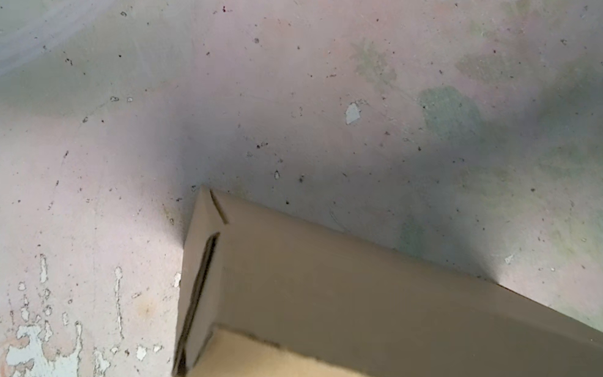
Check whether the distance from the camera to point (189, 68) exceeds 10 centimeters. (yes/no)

Yes

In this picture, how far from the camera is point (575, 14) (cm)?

31 centimeters

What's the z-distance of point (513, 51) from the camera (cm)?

30 centimeters

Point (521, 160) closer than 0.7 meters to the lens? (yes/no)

Yes

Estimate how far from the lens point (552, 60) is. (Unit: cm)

31 centimeters

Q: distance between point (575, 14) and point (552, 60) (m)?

0.03 meters

